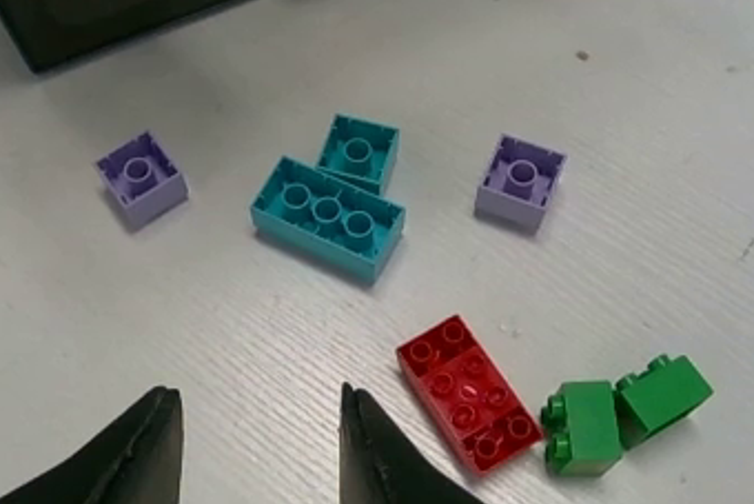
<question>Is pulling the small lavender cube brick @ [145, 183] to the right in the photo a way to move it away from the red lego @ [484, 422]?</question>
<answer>no</answer>
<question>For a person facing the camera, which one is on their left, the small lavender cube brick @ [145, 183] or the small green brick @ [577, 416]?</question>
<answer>the small green brick</answer>
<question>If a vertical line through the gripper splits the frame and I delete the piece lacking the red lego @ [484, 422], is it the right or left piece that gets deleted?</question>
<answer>left</answer>
